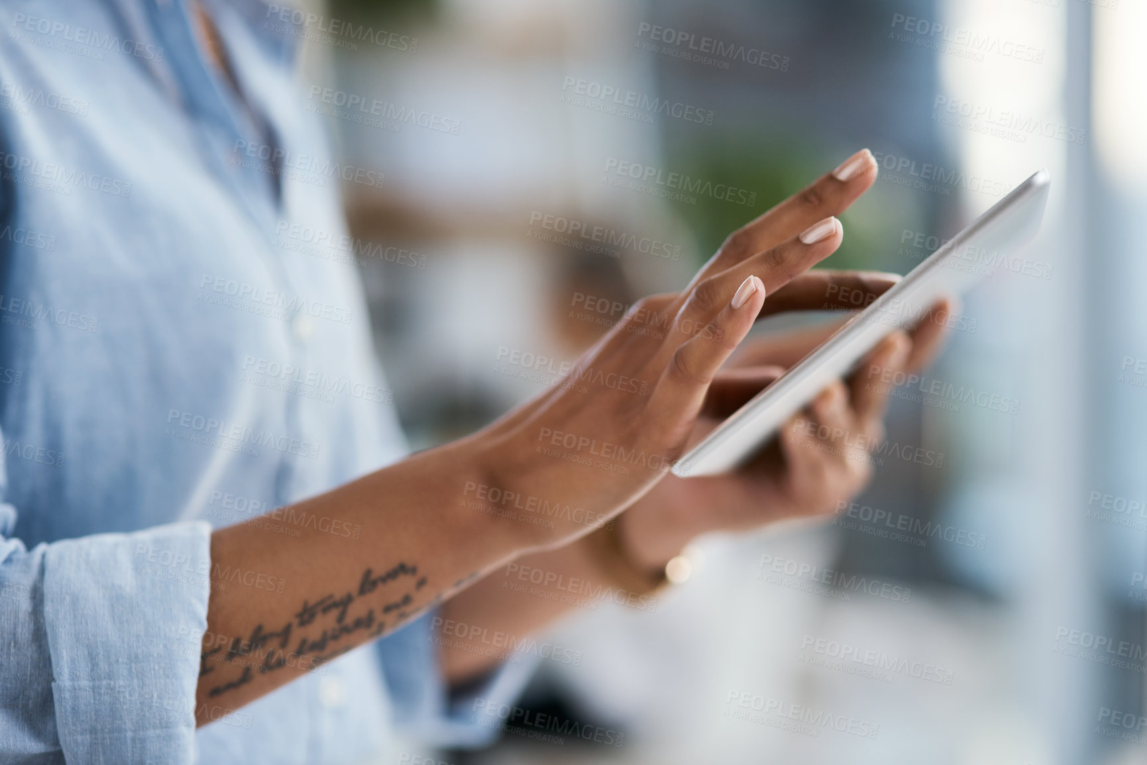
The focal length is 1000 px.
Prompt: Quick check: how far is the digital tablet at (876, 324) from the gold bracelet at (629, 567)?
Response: Roughly 23.9 centimeters in a straight line.

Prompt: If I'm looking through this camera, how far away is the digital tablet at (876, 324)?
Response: The digital tablet at (876, 324) sits about 34.2 centimeters away.

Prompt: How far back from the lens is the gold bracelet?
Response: The gold bracelet sits about 53.6 centimeters away.

